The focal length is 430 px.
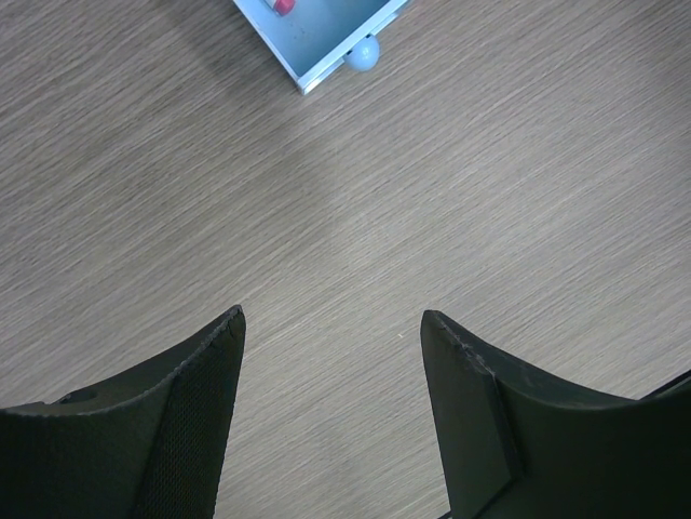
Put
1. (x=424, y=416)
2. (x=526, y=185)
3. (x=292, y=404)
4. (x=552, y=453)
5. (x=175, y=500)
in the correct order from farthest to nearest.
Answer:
(x=424, y=416), (x=292, y=404), (x=526, y=185), (x=175, y=500), (x=552, y=453)

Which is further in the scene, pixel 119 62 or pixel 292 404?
pixel 292 404

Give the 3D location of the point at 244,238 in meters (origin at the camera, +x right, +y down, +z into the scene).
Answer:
(-0.066, -0.015, 0.273)

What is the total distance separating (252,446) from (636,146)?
0.352 meters

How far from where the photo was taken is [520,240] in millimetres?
301

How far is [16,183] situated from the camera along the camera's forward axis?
0.245m

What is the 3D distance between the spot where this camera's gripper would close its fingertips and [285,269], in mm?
140

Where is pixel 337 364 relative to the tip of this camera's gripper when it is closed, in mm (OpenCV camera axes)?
(-3, 57, 160)

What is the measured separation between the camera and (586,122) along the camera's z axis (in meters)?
0.283

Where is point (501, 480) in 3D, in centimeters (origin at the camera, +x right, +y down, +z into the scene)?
(2.9, 4.1, 7.9)

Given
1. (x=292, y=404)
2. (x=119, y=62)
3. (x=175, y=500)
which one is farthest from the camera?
(x=292, y=404)

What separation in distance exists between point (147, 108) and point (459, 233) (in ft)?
0.692

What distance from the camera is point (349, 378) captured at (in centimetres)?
31.4

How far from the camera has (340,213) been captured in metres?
0.277

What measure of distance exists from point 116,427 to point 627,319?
1.237 feet

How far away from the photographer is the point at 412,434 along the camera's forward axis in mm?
337

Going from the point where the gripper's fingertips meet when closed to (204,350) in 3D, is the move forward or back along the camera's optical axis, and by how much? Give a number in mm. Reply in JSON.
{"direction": "back", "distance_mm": 48}

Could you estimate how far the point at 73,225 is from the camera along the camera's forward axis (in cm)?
25.6

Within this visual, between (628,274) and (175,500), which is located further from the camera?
(628,274)

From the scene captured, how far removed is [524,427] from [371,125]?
225 millimetres

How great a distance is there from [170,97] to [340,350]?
0.197 meters

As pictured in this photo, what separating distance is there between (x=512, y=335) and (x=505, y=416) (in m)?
0.266

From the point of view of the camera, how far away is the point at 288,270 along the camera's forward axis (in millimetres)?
284

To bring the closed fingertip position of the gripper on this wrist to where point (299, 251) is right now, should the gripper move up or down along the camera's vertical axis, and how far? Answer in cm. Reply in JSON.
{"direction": "up", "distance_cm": 2.5}

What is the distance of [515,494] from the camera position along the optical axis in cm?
7.5

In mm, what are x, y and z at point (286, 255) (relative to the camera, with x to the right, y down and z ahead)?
(-39, -4, 281)

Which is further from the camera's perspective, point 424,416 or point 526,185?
point 424,416
